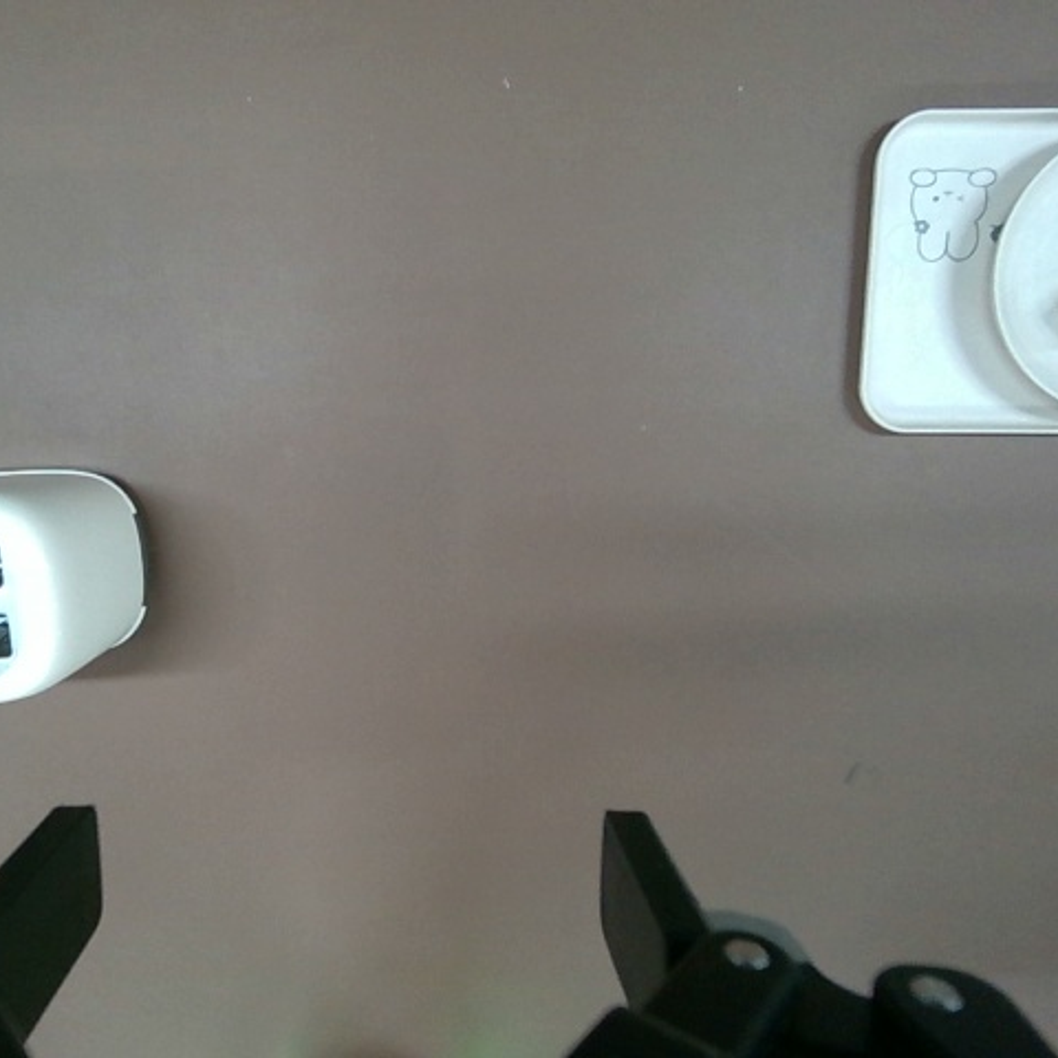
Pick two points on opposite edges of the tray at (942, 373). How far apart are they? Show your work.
Real size ≈ 22.3 cm
Opposite edges: (980, 111), (980, 430)
Size in pixels = 430 - 111 = 319 px
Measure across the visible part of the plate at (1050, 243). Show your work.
Real size ≈ 15.3 cm
Opposite edges: (1048, 164), (1048, 391)
Size in pixels = 391 - 164 = 227 px
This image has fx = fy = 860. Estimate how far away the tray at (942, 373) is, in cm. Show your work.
Depth = focal length · real size / size in pixels = 860 · 22.3 / 319 = 60.1 cm
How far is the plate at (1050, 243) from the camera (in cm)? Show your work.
Depth = focal length · real size / size in pixels = 860 · 15.3 / 227 = 58.0 cm
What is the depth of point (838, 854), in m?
0.67
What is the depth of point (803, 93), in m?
0.60
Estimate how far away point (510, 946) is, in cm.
68.8
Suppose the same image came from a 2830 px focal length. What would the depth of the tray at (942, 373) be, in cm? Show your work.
Depth = focal length · real size / size in pixels = 2830 · 22.3 / 319 = 197.8 cm
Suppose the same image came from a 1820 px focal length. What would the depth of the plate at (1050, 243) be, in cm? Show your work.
Depth = focal length · real size / size in pixels = 1820 · 15.3 / 227 = 122.7 cm
